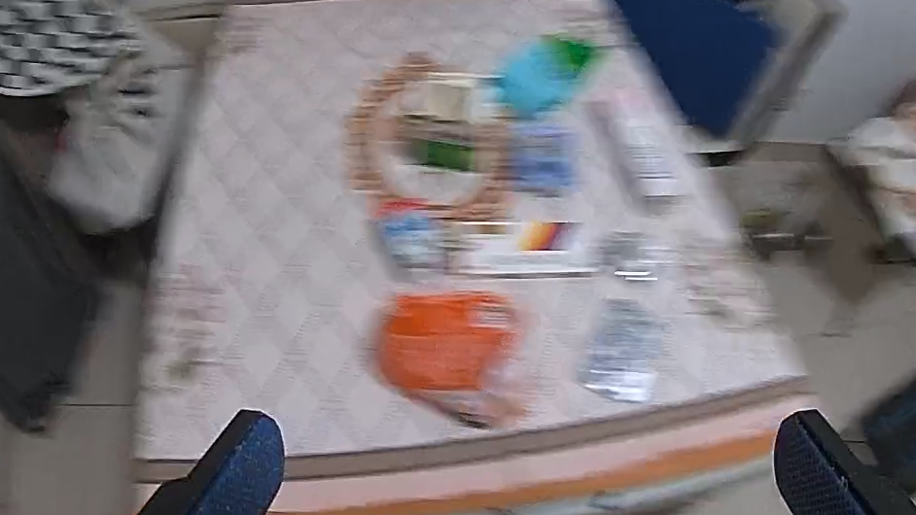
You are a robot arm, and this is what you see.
- Do you think the silver blister packs is narrow enough for the gripper fingers if they open to 50 mm?
a) No
b) Yes
- a)
- Relative to the silver blister packs, is the orange plastic bag at pixel (444, 354) on the left or the right in the image?
a) left
b) right
- a)
